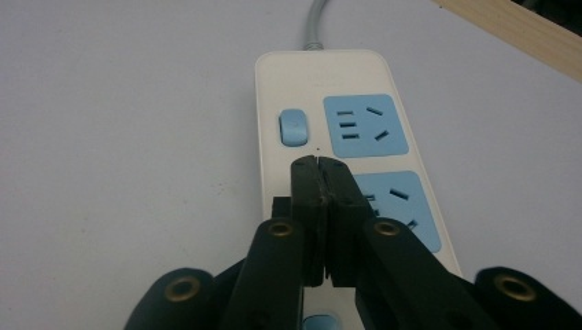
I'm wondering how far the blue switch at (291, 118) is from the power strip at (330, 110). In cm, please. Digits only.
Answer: 1.9
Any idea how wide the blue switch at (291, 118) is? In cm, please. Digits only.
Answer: 1.1
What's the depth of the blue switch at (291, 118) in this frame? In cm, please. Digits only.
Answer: 13.2
